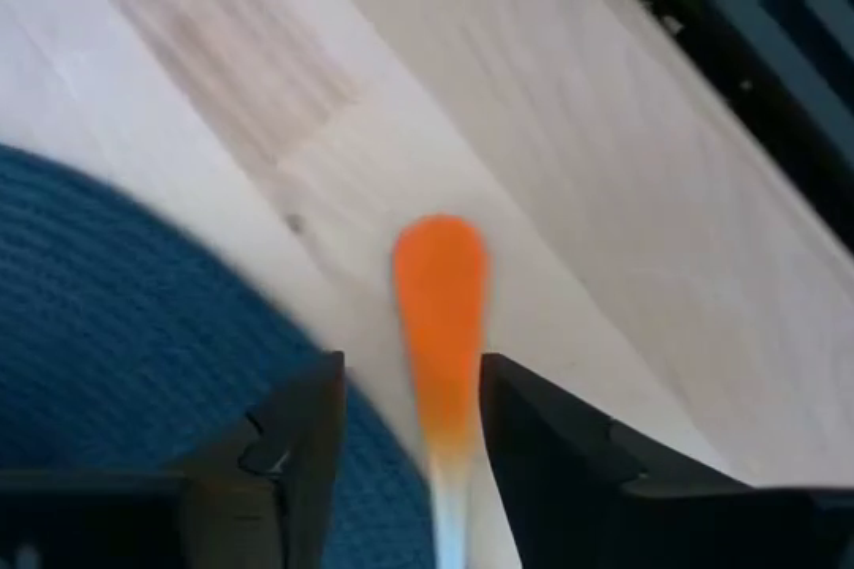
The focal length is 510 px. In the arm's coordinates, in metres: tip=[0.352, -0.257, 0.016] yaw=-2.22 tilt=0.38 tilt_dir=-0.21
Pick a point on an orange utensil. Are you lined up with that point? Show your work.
Orange utensil: at (440, 258)
Where the gripper would land: (420, 361)
Offset right in the image ≈ 0.004 m
Offset up in the image ≈ 0.027 m
Image right, in the arm's axes = (cos(yaw), sin(yaw)) = (cos(-2.22), sin(-2.22)) = (-0.605, -0.797)
Image up, in the arm's axes = (-sin(yaw), cos(yaw)) = (0.797, -0.605)
Move = offset right · image right + offset up · image up = 0.004 · (-0.605, -0.797) + 0.027 · (0.797, -0.605) = (0.019, -0.020) m
Target = tip + move = (0.352, -0.257) + (0.019, -0.020) = (0.371, -0.277) m
Length of the move = √(0.019² + (-0.020)²) = 0.028 m
Lined up (within 0.02 m)? 0.028 ≥ 0.02, so no
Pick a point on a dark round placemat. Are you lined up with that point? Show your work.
Dark round placemat: at (70, 345)
Where the gripper would land: (420, 361)
Offset right in the image ≈ -0.101 m
Offset up in the image ≈ 0.002 m
Image right, in the arm's axes = (cos(yaw), sin(yaw)) = (cos(-2.22), sin(-2.22)) = (-0.605, -0.797)
Image up, in the arm's axes = (-sin(yaw), cos(yaw)) = (0.797, -0.605)
Move = offset right · image right + offset up · image up = -0.101 · (-0.605, -0.797) + 0.002 · (0.797, -0.605) = (0.063, 0.079) m
Target = tip + move = (0.352, -0.257) + (0.063, 0.079) = (0.415, -0.178) m
Length of the move = √(0.063² + 0.079²) = 0.101 m
Lined up (within 0.02 m)? 0.101 ≥ 0.02, so no
